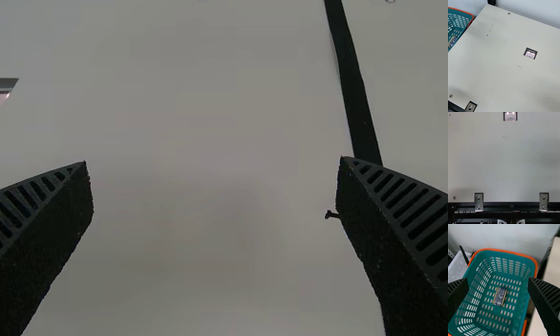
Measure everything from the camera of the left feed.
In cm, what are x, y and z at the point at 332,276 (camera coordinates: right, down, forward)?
(8.0, 8.0, 27.2)

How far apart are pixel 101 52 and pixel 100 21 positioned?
0.070 m

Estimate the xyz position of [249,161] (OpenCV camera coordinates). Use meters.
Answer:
(0.024, -0.006, 0.342)

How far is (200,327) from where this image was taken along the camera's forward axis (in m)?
0.255

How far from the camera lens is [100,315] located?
0.263 m

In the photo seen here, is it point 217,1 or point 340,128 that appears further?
point 217,1

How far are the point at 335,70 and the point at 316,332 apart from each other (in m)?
0.283

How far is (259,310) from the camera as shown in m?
0.260

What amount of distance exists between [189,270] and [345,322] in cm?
11.6

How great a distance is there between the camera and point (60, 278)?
280 millimetres

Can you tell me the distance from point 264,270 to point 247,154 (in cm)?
11.2

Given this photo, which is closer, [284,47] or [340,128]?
[340,128]

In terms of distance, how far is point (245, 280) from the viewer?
27.3 centimetres

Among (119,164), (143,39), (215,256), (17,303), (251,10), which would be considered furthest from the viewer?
(251,10)

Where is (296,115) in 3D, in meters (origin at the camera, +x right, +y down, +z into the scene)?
(0.073, -0.052, 0.375)

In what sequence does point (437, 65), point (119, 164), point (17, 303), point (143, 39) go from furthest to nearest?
point (143, 39) > point (437, 65) > point (119, 164) > point (17, 303)

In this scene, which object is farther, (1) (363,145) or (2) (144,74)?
(2) (144,74)

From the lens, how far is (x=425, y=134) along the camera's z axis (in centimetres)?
35.3

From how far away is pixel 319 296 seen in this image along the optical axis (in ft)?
0.864

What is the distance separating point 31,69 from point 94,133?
0.458 ft

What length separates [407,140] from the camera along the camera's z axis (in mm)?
349

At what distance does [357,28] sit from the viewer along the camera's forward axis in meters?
0.462

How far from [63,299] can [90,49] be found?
0.304m
